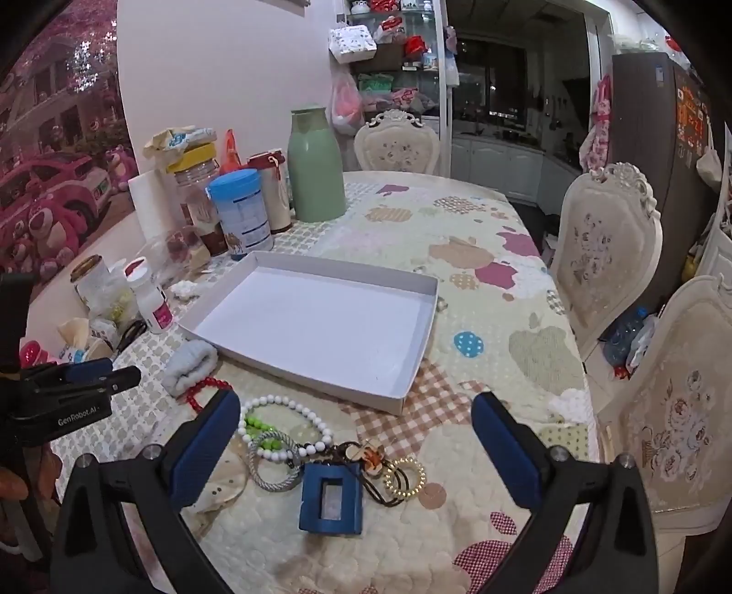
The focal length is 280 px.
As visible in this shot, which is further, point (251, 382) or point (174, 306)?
point (174, 306)

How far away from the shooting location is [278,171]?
1.684 ft

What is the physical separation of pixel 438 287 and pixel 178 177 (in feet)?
1.83

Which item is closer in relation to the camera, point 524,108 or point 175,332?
point 175,332

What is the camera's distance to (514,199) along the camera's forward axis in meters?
2.76

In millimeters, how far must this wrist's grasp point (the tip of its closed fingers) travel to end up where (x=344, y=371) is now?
189

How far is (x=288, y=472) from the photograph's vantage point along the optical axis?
231 millimetres

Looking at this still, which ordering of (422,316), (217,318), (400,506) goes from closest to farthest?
(400,506)
(422,316)
(217,318)

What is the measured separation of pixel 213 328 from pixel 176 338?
0.232 feet

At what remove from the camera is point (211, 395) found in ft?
0.99

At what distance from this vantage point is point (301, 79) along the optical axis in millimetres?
932

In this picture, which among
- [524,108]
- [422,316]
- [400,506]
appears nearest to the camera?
[400,506]

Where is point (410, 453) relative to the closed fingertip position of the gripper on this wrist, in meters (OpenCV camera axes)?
(0.054, 0.098, 0.109)

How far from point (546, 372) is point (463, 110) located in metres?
3.74

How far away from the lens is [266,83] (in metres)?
0.74

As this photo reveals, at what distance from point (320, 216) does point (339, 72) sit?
1248 millimetres

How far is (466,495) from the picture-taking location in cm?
19.9

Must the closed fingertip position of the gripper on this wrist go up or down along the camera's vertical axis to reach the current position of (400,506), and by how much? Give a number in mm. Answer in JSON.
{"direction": "down", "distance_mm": 133}

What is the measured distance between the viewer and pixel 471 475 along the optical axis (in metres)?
0.21

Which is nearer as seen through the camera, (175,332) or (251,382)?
(251,382)

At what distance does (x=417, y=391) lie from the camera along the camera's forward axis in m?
0.29

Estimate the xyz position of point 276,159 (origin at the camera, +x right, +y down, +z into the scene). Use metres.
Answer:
(-0.159, -0.316, 0.501)

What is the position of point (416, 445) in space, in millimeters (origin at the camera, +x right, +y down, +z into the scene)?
(61, 128, 244)

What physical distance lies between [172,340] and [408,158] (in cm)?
148.4

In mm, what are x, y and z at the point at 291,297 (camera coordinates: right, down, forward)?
(-95, -23, 425)

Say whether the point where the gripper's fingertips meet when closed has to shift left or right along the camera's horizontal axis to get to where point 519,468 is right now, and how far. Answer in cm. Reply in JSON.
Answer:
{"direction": "right", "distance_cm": 5.1}

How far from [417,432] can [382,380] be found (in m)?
0.07
